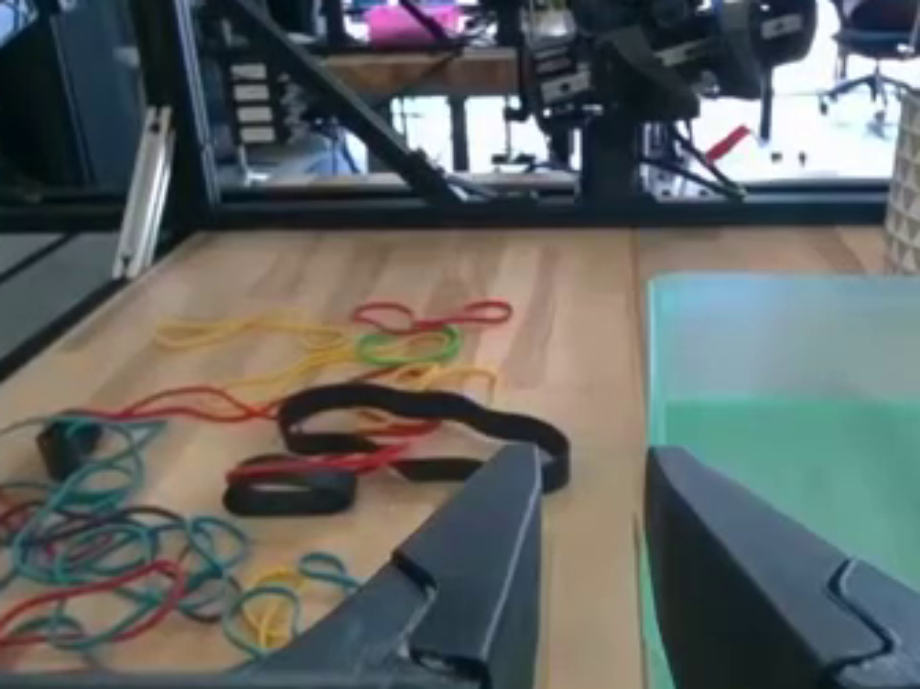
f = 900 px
Question: how far are the fingertips from the shallow translucent green plastic bin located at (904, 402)? [centimeters] Reply in plain English.
Answer: roughly 38.7 cm

